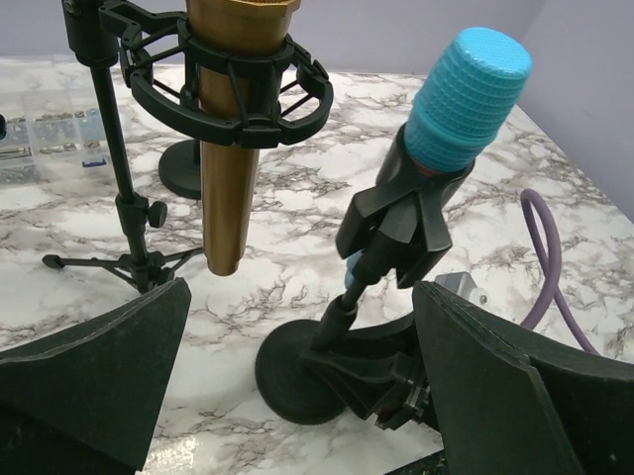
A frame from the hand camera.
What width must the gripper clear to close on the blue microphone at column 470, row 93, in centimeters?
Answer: about 4.1 centimeters
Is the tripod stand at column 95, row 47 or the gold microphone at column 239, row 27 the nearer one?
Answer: the gold microphone
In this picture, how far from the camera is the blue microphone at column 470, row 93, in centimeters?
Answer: about 16.6 centimeters
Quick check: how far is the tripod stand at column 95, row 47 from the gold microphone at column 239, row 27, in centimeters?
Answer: about 10.0 centimeters
